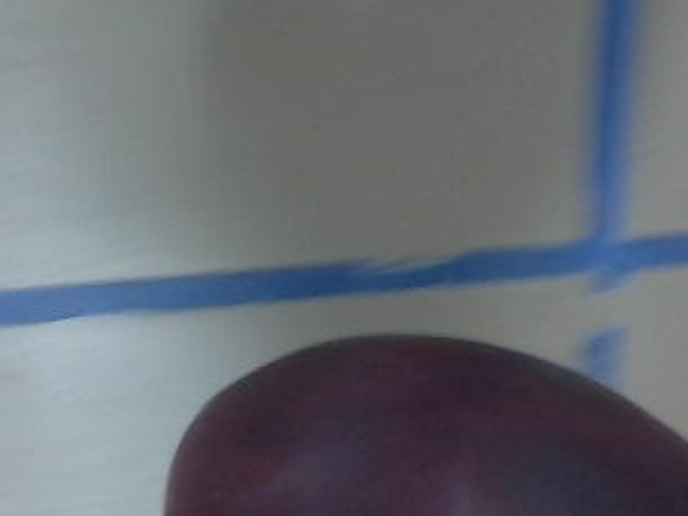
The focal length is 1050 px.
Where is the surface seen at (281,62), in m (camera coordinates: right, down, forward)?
(-0.015, -0.047, 0.251)

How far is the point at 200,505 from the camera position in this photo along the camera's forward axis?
0.491ft

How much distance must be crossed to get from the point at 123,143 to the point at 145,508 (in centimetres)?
10.0

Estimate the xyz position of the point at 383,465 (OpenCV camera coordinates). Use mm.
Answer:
(5, 28, 147)

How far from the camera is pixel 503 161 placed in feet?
0.868

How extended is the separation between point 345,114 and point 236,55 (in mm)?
30

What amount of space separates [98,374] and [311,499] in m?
0.138

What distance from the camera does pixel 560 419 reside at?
15.3cm

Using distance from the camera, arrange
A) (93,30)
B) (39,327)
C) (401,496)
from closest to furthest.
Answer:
(401,496), (93,30), (39,327)

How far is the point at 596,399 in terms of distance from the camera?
0.523 ft

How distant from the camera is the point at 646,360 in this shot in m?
0.287

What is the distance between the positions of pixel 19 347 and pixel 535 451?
16.1 centimetres

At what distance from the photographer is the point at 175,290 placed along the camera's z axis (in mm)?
267

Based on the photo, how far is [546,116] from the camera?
262 mm

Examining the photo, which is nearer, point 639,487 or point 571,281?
point 639,487

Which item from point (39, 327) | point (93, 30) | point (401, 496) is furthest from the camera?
point (39, 327)

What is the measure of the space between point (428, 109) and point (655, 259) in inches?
2.93

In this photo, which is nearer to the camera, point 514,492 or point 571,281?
point 514,492

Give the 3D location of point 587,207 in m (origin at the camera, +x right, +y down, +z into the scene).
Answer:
(0.063, -0.013, 0.271)

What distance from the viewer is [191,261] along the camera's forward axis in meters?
0.265

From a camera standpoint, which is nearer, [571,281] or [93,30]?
[93,30]

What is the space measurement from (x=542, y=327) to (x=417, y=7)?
0.092 m

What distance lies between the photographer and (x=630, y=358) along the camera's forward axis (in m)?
0.286
